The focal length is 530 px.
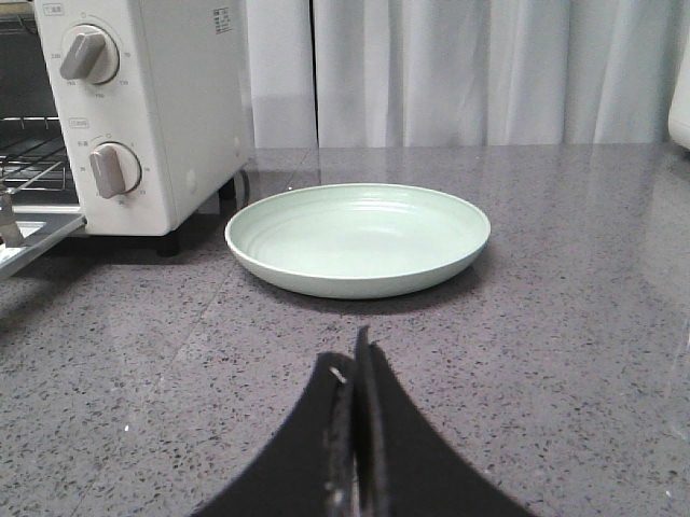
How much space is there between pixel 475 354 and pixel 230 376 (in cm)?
13.1

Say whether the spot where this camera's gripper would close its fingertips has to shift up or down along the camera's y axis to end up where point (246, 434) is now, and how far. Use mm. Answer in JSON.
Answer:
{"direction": "down", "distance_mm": 52}

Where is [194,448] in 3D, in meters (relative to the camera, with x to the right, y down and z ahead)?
(-0.064, 0.088, 0.232)

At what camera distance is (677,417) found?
23.9 centimetres

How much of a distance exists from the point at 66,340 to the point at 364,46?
541 millimetres

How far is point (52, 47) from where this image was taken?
339 mm

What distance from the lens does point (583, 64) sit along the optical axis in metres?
0.699

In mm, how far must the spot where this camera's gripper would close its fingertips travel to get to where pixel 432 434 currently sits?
39

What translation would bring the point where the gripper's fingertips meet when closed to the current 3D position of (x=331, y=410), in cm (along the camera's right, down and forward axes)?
(-0.5, -0.5, -3.0)

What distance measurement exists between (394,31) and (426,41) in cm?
4.4

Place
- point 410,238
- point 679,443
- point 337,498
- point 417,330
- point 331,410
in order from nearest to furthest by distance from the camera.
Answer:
point 337,498, point 331,410, point 679,443, point 417,330, point 410,238

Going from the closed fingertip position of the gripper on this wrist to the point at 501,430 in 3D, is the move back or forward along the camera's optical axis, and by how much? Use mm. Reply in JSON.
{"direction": "forward", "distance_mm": 119}

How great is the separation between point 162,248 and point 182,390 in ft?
0.553

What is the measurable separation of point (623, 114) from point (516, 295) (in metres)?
0.495

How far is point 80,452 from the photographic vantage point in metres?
0.232

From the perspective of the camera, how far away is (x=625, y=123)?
0.716 meters

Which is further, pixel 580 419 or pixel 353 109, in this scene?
pixel 353 109

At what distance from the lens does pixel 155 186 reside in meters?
0.371

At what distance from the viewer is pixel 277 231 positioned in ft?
1.440

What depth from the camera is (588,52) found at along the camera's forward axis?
0.693m

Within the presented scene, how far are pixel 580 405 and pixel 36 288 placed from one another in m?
0.353

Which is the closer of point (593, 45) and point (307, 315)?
point (307, 315)

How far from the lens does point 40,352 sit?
11.95 inches

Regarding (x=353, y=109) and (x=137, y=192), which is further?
(x=353, y=109)

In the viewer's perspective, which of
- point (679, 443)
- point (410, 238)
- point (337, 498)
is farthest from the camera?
point (410, 238)

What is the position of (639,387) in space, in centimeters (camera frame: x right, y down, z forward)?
(14.5, 6.8, 26.0)

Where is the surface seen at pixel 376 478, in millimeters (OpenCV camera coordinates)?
(5, 30, 69)
